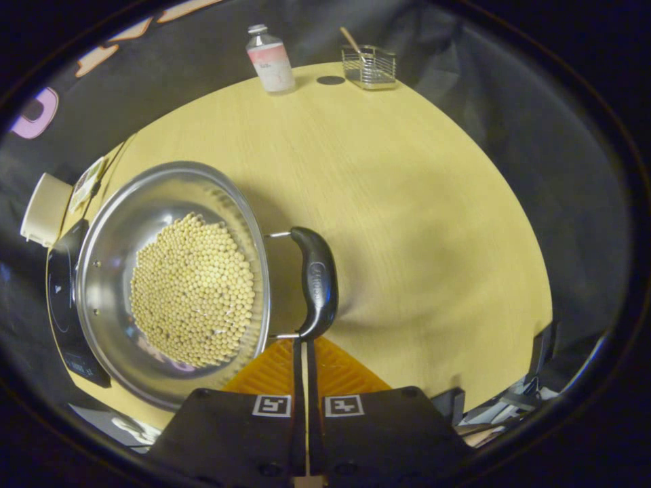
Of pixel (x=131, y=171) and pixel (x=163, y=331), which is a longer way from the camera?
Pixel (x=131, y=171).
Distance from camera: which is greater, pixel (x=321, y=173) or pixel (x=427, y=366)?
Pixel (x=321, y=173).
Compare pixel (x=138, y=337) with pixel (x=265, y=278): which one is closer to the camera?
Pixel (x=265, y=278).
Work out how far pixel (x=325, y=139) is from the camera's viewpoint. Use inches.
10.2 inches.
